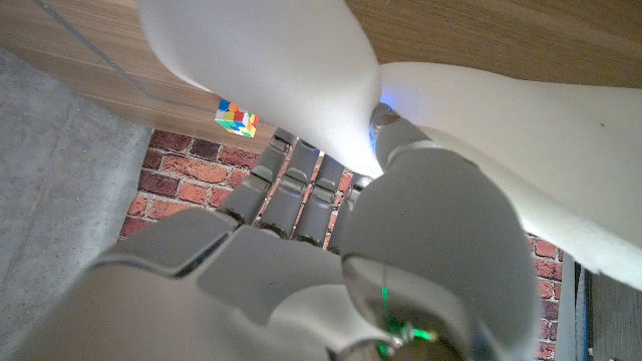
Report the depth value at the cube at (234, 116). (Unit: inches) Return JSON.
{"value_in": 15.8}

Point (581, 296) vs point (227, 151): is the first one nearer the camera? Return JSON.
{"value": false}

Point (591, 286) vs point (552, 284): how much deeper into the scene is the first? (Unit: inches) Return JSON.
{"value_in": 26.2}

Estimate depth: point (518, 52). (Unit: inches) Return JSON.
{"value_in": 9.1}

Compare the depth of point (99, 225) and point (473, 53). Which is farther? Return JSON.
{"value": "point (99, 225)"}

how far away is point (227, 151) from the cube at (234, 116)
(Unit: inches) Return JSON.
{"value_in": 15.6}

